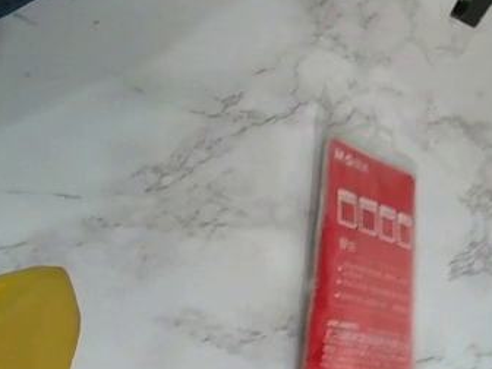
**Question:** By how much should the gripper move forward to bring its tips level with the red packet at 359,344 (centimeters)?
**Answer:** Approximately 12.5 cm.

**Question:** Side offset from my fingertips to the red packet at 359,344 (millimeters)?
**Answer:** Right 16 mm.

